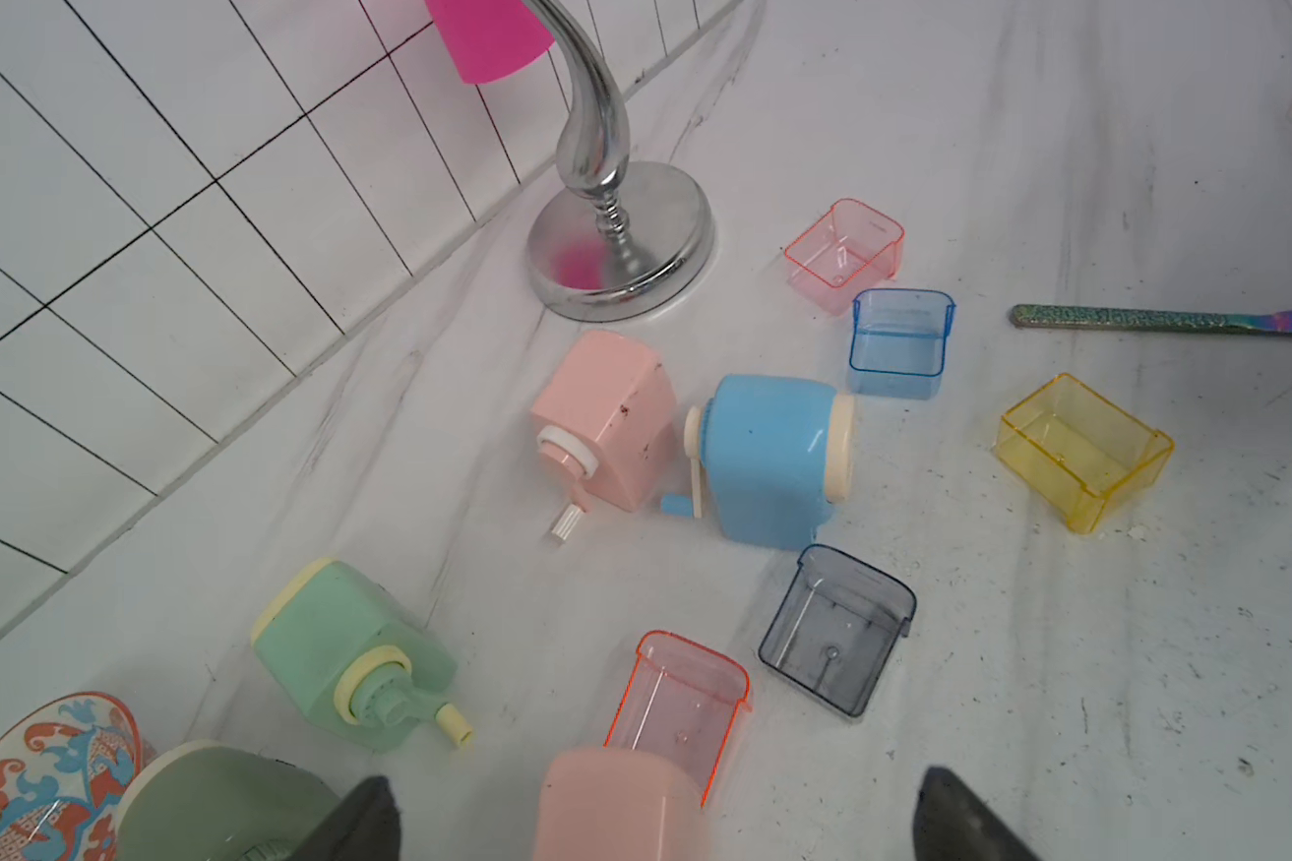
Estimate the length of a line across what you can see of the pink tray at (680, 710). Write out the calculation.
Physical size ~ 5.4 cm
Edges: (625, 691), (730, 737)
Size in the image = sqrt((730 - 625)**2 + (737 - 691)**2) = 115 px
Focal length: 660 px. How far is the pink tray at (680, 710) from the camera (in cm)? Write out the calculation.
Depth = focal length * physical size / size in the image = 660 * 5.4 / 115 = 31.0 cm
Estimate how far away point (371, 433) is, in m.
0.471
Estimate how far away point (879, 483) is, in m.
0.360
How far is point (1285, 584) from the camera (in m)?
0.289
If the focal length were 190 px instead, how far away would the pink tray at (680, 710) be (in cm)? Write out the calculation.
Depth = focal length * physical size / size in the image = 190 * 5.4 / 115 = 8.9 cm
